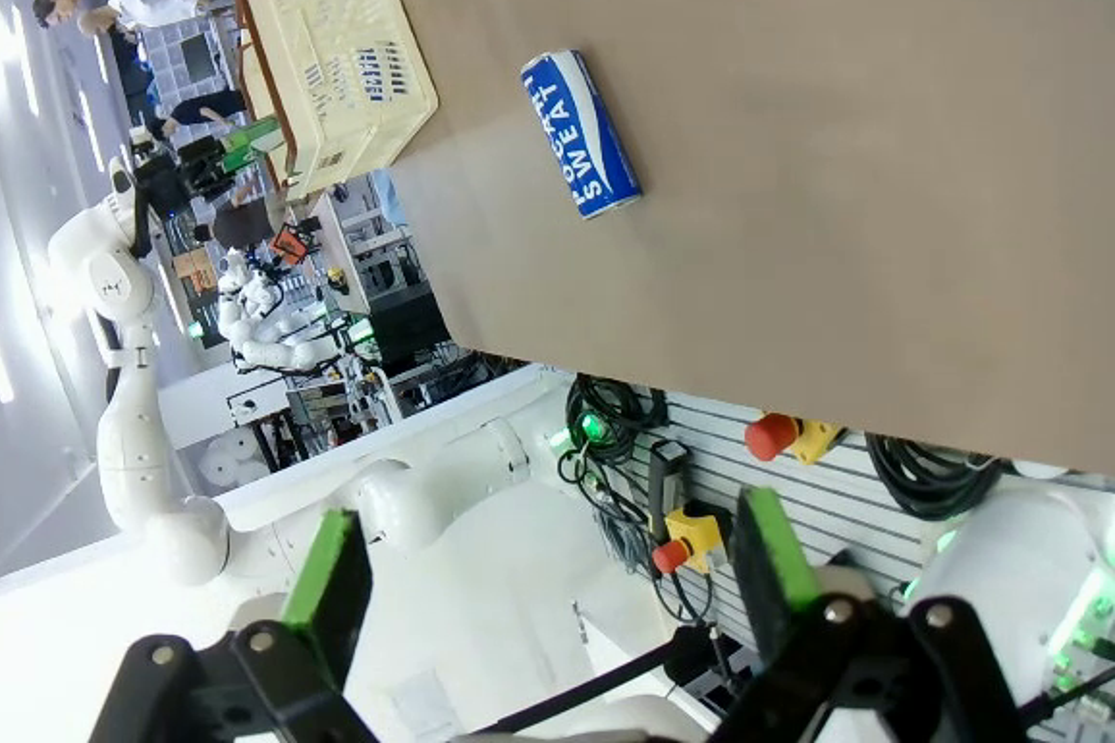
Pulling the basket at (340, 66) toward the side edge of the photo it's closest to: left or right? Left.
Would the centre of the photo get closer to the basket at (340, 66) if the basket at (340, 66) were nudged slightly rightward? Yes.
